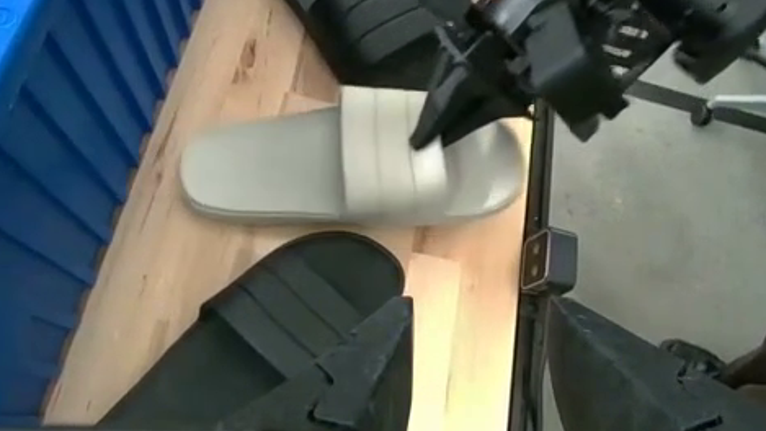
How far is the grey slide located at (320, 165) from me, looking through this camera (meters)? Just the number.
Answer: 0.41
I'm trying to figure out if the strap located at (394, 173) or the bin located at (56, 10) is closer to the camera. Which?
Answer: bin
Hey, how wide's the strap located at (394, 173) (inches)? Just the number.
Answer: 3
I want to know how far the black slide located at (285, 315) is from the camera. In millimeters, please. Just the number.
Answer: 338
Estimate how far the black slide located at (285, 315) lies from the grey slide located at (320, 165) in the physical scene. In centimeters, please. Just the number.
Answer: 13
